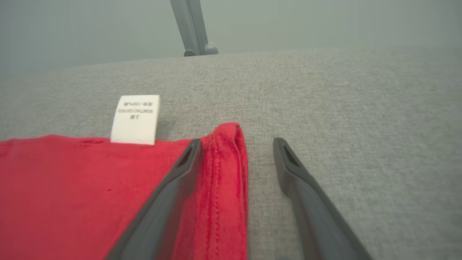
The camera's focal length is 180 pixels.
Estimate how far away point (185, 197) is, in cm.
8.0
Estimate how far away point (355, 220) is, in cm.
8.0
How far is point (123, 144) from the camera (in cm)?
11.2
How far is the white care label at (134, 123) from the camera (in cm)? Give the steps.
Physical size ~ 3.1 cm
Edge pixels: (133, 143), (137, 95)
Size in the image = sqrt((137 - 133)**2 + (143 - 95)**2) = 48 px
Depth = focal length * physical size / size in the image = 180 * 3.1 / 48 = 11.6 cm
